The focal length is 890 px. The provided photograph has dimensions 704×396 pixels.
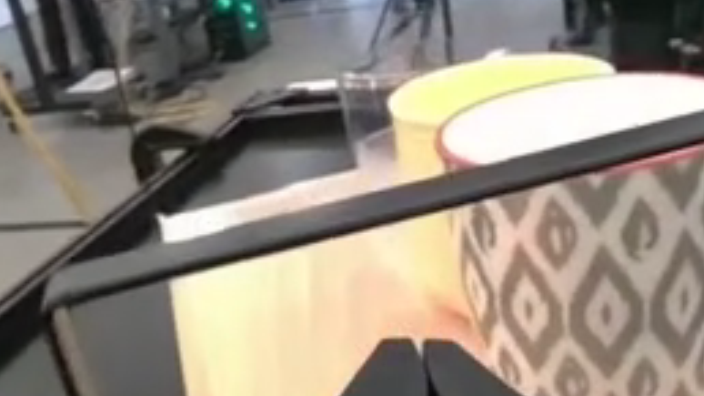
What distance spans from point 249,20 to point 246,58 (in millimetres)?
260

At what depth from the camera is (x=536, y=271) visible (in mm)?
226

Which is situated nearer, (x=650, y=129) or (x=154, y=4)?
(x=650, y=129)

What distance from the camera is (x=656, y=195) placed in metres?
0.210

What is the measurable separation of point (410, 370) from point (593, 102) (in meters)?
0.181

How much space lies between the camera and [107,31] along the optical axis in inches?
192.32

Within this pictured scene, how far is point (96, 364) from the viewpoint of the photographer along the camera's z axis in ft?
0.417

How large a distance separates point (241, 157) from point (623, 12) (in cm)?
34.6

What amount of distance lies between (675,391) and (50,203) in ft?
11.951

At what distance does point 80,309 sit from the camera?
123 millimetres

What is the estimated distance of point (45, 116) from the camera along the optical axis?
4870 mm

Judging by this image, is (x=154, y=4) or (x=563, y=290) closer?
(x=563, y=290)

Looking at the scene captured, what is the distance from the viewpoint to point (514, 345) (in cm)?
24.4

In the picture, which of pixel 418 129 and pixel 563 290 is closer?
pixel 563 290

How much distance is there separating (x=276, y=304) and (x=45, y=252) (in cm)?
296.2

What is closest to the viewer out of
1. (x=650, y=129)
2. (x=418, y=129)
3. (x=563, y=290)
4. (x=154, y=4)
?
(x=650, y=129)

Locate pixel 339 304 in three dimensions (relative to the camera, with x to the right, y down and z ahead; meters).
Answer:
(-0.006, 0.048, 0.396)

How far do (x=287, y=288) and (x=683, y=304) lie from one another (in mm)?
227

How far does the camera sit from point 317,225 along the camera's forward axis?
13.0 centimetres

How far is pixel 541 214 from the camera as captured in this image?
0.218 m

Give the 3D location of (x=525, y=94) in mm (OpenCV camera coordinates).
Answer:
(53, -32, 275)

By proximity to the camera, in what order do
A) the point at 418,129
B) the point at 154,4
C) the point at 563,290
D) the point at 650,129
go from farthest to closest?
the point at 154,4 → the point at 418,129 → the point at 563,290 → the point at 650,129

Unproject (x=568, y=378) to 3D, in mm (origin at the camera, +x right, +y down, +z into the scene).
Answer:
(58, 49, 237)
